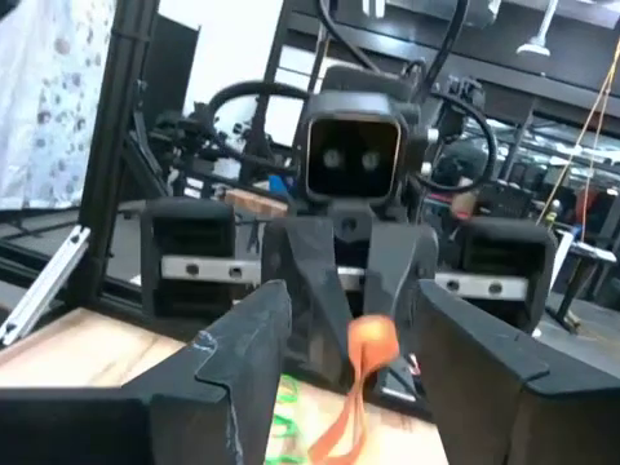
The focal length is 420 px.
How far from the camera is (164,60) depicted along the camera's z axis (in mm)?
2731

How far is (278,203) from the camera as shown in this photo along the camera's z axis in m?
1.673

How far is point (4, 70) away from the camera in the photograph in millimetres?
2423

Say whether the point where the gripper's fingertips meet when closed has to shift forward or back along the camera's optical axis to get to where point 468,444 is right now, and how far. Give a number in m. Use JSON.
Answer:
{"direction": "back", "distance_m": 0.033}

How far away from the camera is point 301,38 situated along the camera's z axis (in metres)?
3.080

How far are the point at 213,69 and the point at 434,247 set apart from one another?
10.485 feet

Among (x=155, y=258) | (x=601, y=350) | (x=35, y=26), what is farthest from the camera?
(x=601, y=350)

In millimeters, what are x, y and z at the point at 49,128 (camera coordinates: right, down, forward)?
(-1732, -693, 2793)

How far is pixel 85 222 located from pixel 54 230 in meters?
2.749

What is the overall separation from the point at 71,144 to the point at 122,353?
3.025m

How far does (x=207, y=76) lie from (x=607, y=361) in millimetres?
3735

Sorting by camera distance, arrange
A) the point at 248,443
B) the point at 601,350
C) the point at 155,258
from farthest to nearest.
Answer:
the point at 601,350 → the point at 155,258 → the point at 248,443

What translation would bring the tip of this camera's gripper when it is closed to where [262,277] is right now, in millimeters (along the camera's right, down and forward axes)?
(-32, 1, 69)

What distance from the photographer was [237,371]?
6.2 cm

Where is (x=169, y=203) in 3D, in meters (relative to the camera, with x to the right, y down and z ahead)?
(-0.062, -0.013, 0.188)

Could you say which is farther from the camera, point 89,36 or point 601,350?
point 601,350

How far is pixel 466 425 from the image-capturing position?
7.7 cm

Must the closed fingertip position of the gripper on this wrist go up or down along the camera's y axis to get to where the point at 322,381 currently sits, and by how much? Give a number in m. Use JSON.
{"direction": "down", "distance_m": 0.167}

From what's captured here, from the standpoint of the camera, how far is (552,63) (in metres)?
3.947

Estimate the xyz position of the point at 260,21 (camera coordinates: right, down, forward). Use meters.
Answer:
(-0.353, -1.502, 2.967)

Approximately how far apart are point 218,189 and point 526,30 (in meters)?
3.706

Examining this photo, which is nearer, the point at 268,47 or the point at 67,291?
the point at 67,291

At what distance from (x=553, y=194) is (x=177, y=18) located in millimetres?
3730

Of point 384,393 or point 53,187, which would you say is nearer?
point 384,393

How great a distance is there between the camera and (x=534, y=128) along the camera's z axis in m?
4.067

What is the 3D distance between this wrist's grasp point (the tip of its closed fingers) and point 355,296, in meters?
0.089

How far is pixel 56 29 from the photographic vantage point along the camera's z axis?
2703mm
